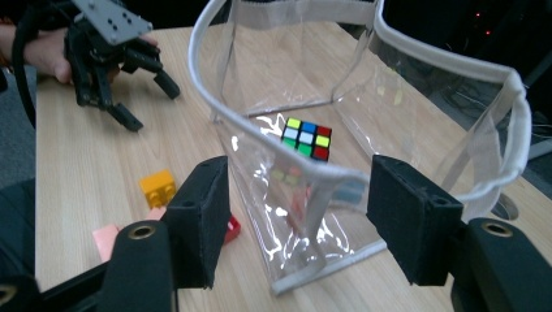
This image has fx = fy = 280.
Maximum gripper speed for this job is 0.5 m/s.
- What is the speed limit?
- 0.5 m/s
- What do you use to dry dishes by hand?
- A dish towel
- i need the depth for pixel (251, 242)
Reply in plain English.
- The camera is separated from pixel (251, 242) by 29.4 cm.
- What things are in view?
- A clear plastic bag with white trim, a puzzle cube, some toy bricks, a black robotic hand and a person's hand are on or over a wooden table.
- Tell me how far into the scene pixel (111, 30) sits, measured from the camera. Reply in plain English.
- The image puts pixel (111, 30) at a depth of 30.0 cm.
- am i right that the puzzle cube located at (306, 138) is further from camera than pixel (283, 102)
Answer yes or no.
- no
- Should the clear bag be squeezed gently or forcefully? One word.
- Gently
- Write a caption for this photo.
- A gripper reaches over a wooden table toward a clear bag and colorful toys.
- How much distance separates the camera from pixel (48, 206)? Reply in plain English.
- Pixel (48, 206) appears at a camera distance of 28.8 cm.
